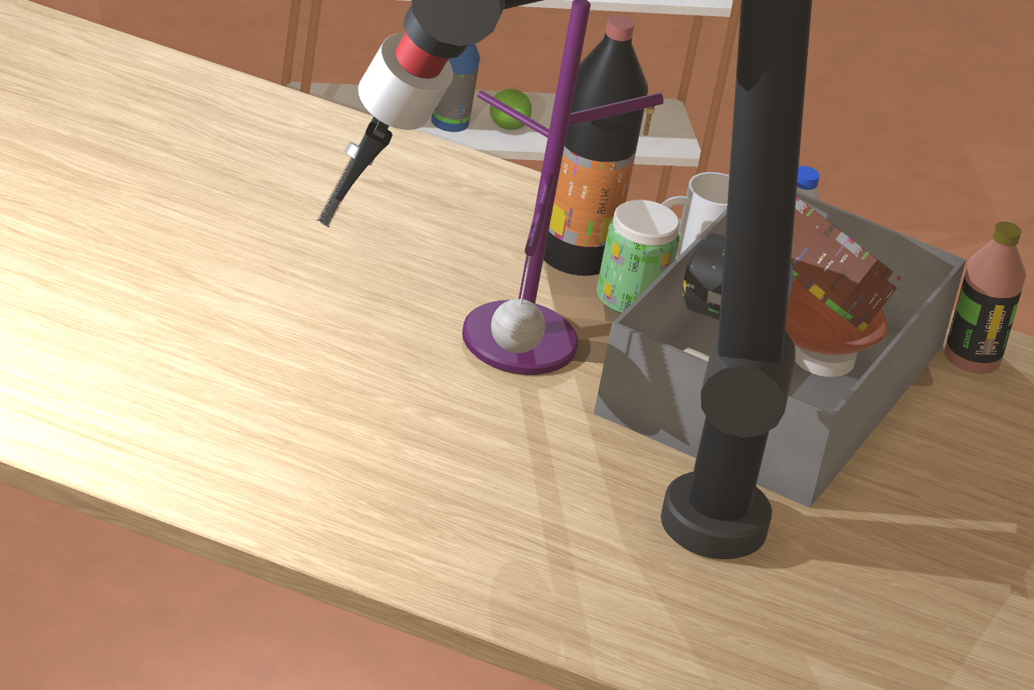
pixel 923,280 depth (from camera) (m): 3.82
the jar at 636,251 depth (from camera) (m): 3.76
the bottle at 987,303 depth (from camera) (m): 3.77
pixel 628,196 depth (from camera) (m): 5.69
